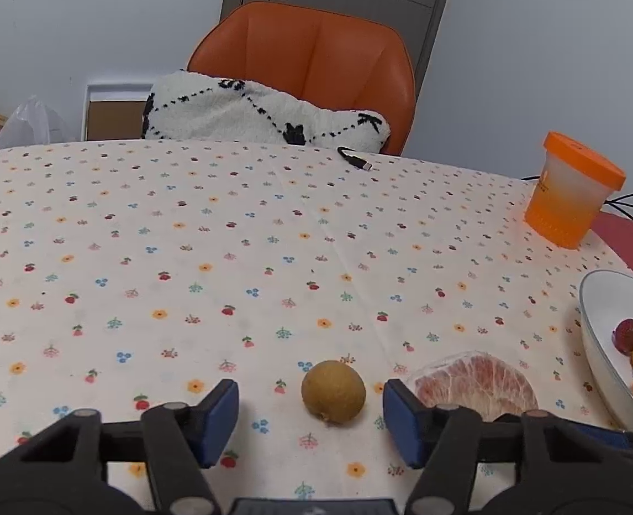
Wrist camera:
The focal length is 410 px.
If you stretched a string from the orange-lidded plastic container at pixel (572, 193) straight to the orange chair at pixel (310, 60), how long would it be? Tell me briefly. Straight line: 24.9 inches.
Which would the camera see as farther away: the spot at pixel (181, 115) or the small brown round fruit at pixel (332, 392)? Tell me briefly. the spot at pixel (181, 115)
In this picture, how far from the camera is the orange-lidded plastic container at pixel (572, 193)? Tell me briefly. 14.1 inches.
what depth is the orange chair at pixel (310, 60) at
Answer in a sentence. It's roughly 31.9 inches from the lens.
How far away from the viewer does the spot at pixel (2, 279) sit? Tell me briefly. Roughly 7.4 inches.
